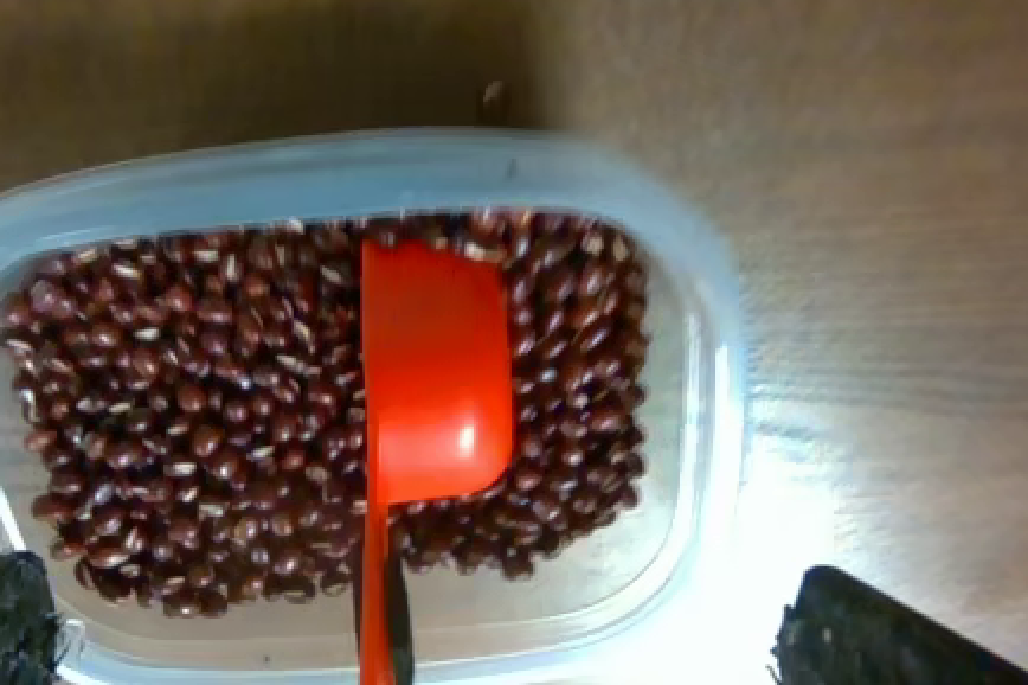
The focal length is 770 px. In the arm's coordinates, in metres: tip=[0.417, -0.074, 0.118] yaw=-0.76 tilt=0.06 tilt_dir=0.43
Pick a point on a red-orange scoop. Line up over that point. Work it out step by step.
Red-orange scoop: pixel (432, 295)
Where the gripper would land: (424, 394)
Error right in the picture: about 0.002 m
Error up in the picture: about 0.017 m
Picture right, in the arm's axes = (cos(yaw), sin(yaw)) = (cos(-0.76), sin(-0.76)) = (0.725, -0.689)
Picture up, in the arm's axes = (-sin(yaw), cos(yaw)) = (0.689, 0.725)
Move = error right * picture right + error up * picture up = 0.002 * (0.725, -0.689) + 0.017 * (0.689, 0.725) = (0.013, 0.011) m
Goal = tip + move = (0.417, -0.074) + (0.013, 0.011) = (0.430, -0.063) m
Distance to move = sqrt(0.013^2 + 0.011^2) = 0.017 m
Lined up before moving (within 0.02 m)? 0.017 < 0.02, so yes
